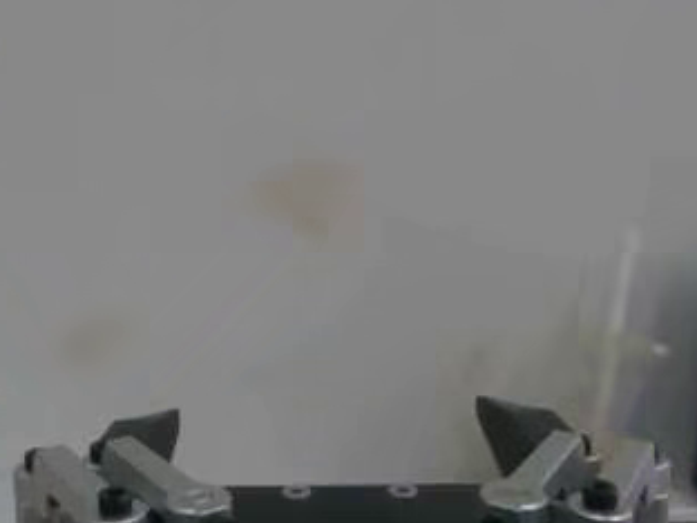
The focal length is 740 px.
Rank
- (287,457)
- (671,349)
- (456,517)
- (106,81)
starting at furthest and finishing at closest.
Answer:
(671,349)
(287,457)
(106,81)
(456,517)

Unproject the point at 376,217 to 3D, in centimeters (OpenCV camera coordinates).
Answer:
(2.5, -4.2, 70.3)

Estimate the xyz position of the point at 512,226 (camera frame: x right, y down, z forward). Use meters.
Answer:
(0.160, -0.034, 0.737)

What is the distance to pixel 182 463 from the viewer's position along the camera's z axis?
688mm

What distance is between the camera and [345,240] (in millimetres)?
699

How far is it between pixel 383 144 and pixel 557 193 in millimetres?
185

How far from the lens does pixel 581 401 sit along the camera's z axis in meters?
0.726

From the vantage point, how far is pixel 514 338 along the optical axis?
0.754 m

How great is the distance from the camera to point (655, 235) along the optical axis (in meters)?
0.774

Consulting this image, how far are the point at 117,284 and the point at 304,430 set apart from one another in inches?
8.92

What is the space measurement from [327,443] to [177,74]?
0.375 metres

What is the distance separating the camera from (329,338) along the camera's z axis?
0.708 m

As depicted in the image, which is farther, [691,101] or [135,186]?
[691,101]

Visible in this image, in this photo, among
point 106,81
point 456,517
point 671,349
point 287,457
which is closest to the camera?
point 456,517

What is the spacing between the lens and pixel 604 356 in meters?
0.706

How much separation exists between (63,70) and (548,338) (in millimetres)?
531

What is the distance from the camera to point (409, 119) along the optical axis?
699 mm

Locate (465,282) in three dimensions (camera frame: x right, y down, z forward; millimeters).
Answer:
(114, 20, 734)

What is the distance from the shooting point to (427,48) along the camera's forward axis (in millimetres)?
695

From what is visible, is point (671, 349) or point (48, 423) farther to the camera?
point (671, 349)

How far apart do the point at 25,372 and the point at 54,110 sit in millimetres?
234

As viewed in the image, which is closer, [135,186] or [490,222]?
[135,186]

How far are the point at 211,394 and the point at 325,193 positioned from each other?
21.7cm
